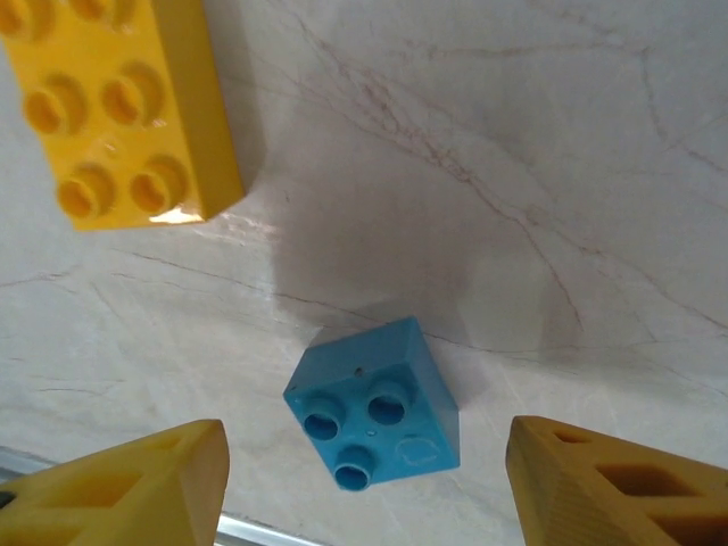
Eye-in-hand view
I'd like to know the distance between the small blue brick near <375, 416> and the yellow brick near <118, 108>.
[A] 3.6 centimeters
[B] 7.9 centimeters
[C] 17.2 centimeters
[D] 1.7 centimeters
[B]
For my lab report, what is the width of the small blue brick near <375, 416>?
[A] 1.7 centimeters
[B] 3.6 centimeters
[B]
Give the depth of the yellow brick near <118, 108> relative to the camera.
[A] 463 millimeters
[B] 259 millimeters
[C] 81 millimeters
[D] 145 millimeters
[C]
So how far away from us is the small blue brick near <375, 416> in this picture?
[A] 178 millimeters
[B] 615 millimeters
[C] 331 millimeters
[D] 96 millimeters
[D]
